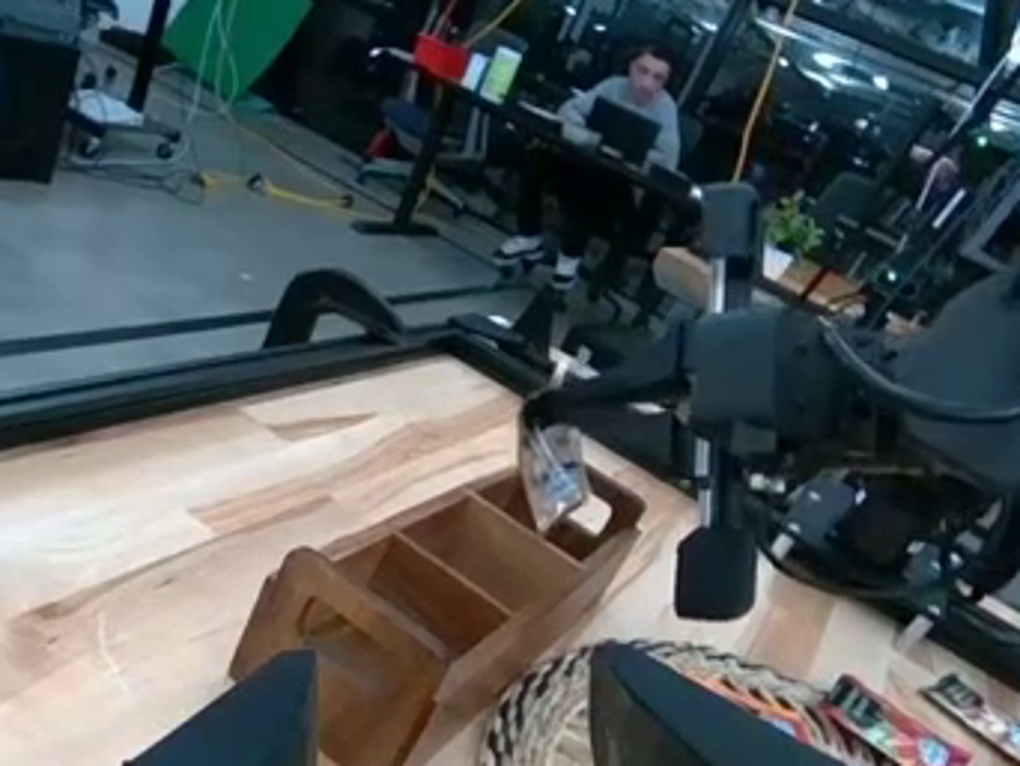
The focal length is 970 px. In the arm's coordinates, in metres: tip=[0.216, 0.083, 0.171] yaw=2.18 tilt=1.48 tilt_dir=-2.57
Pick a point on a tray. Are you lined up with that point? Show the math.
Tray: at (439, 591)
Where the gripper would land if it went straight down: below the picture
Error right in the picture ≈ 0.072 m
Error up in the picture ≈ 0.279 m
Picture right, in the arm's axes = (cos(yaw), sin(yaw)) = (cos(2.18), sin(2.18)) = (-0.572, 0.820)
Picture up, in the arm's axes = (-sin(yaw), cos(yaw)) = (-0.820, -0.572)
Move = error right · picture right + error up · picture up = 0.072 · (-0.572, 0.820) + 0.279 · (-0.820, -0.572) = (-0.270, -0.101) m
Goal = tip + move = (0.216, 0.083) + (-0.270, -0.101) = (-0.054, -0.018) m
Distance to move = √((-0.270)² + (-0.101)²) = 0.288 m
Lined up (within 0.02 m)? 0.288 ≥ 0.02, so no
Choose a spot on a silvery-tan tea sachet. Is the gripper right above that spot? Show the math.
Silvery-tan tea sachet: at (556, 481)
Where the gripper would land if it went straight down: below the picture
Error right in the picture ≈ 0.114 m
Error up in the picture ≈ 0.339 m
Picture right, in the arm's axes = (cos(yaw), sin(yaw)) = (cos(2.18), sin(2.18)) = (-0.572, 0.820)
Picture up, in the arm's axes = (-sin(yaw), cos(yaw)) = (-0.820, -0.572)
Move = error right · picture right + error up · picture up = 0.114 · (-0.572, 0.820) + 0.339 · (-0.820, -0.572) = (-0.343, -0.100) m
Goal = tip + move = (0.216, 0.083) + (-0.343, -0.100) = (-0.127, -0.017) m
Distance to move = √((-0.343)² + (-0.100)²) = 0.357 m
Lined up (within 0.02 m)? 0.357 ≥ 0.02, so no
